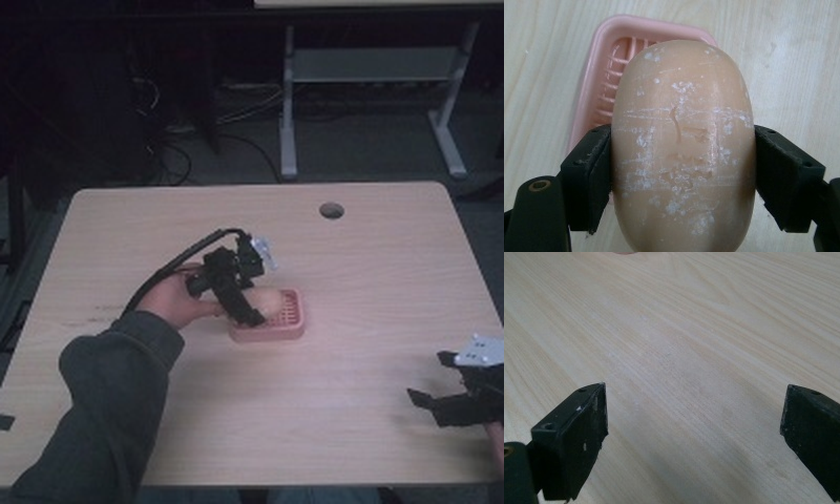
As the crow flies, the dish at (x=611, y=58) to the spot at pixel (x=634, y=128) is 101 mm.
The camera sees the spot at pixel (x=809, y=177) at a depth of 68 mm.
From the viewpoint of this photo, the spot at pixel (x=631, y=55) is 164 mm away.
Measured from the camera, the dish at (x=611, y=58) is 159 mm away.
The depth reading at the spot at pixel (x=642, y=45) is 165 mm.
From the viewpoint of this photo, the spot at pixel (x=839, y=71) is 186 mm away.
